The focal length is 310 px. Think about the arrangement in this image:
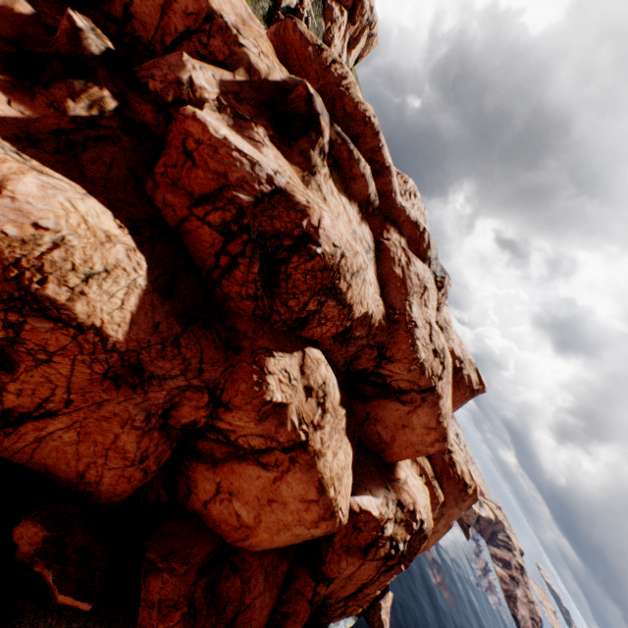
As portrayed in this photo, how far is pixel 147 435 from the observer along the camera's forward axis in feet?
62.2

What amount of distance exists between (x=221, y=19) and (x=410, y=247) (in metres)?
25.4

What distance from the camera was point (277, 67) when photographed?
2786 centimetres

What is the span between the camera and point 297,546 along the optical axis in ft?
90.9

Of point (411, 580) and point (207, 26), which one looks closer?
point (207, 26)

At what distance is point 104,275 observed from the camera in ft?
46.9

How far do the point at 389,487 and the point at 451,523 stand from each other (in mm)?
29853

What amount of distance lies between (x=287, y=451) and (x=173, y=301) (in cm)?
1250

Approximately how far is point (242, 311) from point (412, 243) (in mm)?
21066

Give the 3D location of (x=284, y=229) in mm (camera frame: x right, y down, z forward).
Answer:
(-1905, -5402, 19984)

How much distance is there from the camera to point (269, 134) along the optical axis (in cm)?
2462

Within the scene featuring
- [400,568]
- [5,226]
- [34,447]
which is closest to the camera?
[5,226]

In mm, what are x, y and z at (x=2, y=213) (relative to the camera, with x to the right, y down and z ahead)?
(-12154, -3924, 12250)

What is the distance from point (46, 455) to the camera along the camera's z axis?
59.0ft

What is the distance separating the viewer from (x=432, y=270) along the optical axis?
117 ft

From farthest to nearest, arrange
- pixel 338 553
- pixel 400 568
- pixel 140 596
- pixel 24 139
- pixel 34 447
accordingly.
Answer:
pixel 400 568
pixel 338 553
pixel 140 596
pixel 34 447
pixel 24 139

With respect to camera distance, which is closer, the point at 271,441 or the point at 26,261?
the point at 26,261

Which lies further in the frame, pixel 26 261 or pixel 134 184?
pixel 134 184

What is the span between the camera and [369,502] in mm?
27609

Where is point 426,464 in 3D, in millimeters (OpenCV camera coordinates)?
(16415, 22006, 45875)

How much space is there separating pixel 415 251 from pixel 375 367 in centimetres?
1342

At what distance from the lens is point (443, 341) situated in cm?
3350

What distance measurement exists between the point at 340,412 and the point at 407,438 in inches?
472
